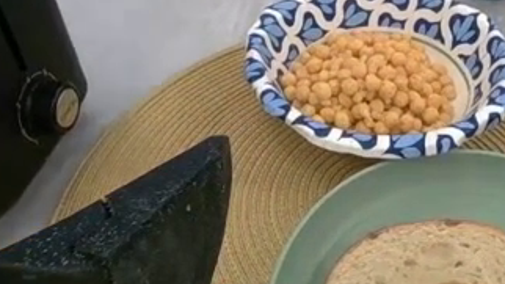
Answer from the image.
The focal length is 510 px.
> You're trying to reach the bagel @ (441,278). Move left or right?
right
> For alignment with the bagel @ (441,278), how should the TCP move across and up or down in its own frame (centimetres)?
right by 4.2, then down by 11.6
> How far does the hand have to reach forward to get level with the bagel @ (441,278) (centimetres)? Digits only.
9.3
